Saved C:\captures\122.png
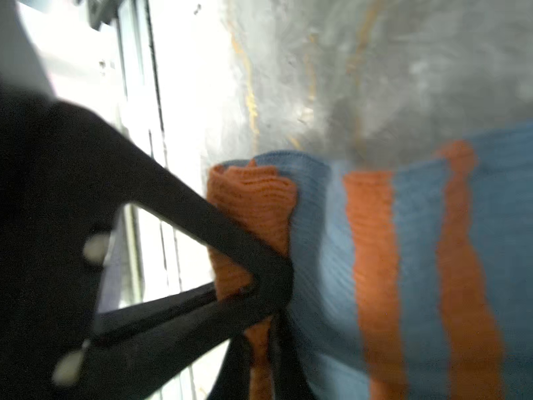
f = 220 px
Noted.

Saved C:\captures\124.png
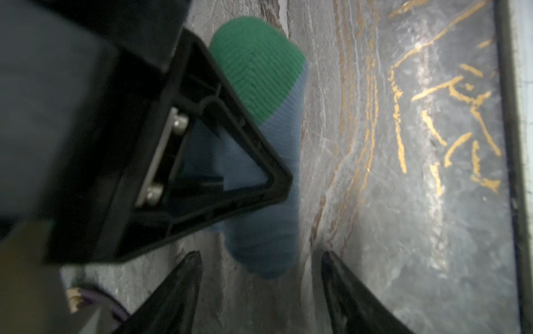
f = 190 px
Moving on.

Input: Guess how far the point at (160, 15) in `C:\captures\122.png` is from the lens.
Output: 5.9 inches
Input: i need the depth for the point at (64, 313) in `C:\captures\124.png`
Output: 2.9 inches
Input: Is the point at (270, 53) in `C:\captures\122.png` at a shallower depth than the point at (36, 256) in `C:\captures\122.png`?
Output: no
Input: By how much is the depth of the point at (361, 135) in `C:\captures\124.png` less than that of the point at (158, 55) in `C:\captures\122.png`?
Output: 2.0 inches
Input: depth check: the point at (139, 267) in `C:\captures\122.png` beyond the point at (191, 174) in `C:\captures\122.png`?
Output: yes
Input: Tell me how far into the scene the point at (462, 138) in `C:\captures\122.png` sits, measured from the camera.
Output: 2.5 inches
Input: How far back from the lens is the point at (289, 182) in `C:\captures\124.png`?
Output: 4.0 inches
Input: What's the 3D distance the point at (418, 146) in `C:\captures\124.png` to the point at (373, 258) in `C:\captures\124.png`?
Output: 2.4 inches
